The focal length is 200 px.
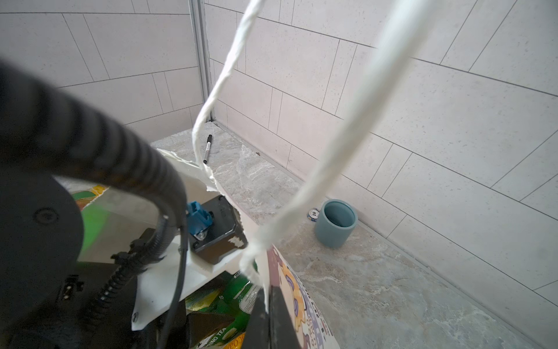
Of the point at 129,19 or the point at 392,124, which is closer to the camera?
the point at 392,124

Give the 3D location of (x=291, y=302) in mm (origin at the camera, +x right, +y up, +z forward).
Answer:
(13, -61, 111)

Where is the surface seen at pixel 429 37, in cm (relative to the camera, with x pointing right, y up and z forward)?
(24.5, 21.5, 30.0)

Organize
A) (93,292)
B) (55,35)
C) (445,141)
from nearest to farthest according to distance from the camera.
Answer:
(93,292)
(445,141)
(55,35)

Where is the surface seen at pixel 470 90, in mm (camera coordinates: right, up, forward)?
(303, 138, 295)

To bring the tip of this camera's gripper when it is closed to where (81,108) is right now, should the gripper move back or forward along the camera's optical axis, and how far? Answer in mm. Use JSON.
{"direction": "back", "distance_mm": 59}

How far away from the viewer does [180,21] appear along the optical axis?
0.60 metres

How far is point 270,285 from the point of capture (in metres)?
0.09

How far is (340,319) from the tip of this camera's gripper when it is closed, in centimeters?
33.2

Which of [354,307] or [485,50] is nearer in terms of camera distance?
[485,50]

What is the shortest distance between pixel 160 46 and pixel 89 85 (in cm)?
22.4

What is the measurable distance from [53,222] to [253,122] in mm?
632

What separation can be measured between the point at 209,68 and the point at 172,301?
2.503 ft

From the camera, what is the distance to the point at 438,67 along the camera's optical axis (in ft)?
1.01

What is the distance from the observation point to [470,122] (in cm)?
30.9

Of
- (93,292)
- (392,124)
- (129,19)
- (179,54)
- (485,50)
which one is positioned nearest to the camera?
(93,292)

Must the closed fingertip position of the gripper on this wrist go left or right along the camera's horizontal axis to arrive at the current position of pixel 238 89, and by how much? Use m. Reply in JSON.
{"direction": "left", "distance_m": 0.102}

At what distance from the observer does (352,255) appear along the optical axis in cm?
43.7

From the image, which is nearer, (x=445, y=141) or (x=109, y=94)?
(x=445, y=141)

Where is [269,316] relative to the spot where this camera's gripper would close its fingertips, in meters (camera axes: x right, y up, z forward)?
(0.001, 0.005, -0.020)

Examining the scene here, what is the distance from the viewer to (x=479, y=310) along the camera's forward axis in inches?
15.18

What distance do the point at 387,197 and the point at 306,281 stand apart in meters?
0.26

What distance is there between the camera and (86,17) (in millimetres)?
477

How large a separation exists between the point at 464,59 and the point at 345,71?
180mm

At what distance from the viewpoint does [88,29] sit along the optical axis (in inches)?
19.22

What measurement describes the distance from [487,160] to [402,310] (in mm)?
282

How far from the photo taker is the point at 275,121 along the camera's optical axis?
595mm
